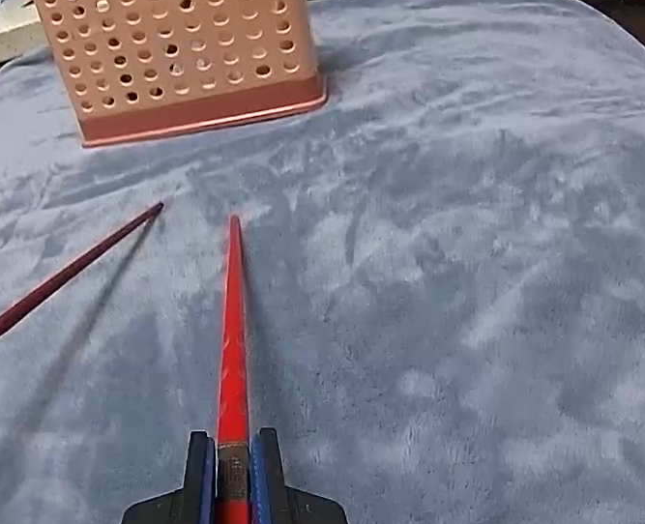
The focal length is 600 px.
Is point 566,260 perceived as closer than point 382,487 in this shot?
No

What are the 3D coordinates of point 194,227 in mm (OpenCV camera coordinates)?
(-67, -19, 313)

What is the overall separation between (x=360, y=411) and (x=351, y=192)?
13.7 cm

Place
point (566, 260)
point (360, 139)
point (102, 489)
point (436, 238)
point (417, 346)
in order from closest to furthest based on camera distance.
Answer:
point (102, 489) → point (417, 346) → point (566, 260) → point (436, 238) → point (360, 139)

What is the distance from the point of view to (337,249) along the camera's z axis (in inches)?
11.12

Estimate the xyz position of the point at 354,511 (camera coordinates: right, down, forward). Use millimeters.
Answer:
(12, 80, 181)

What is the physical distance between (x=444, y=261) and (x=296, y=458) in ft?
0.38

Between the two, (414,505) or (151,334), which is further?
(151,334)

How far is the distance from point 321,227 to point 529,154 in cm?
12.7

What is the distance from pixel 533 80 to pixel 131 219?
0.29 meters

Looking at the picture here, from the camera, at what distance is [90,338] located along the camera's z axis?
0.26m

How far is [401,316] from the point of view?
0.804 ft

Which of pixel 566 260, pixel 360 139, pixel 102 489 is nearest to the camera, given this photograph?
pixel 102 489

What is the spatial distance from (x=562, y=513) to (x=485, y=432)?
40 mm

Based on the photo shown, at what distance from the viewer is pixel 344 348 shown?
236 millimetres

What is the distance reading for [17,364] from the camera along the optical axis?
0.25 m

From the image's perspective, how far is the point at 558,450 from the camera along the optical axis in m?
0.19

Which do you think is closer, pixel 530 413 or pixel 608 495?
pixel 608 495

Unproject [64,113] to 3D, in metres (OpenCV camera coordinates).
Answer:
(-0.222, -0.134, 0.482)

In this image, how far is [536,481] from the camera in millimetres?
179

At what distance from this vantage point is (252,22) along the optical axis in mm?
366

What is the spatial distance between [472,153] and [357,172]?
0.07 m

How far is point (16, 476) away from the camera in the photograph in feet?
0.66
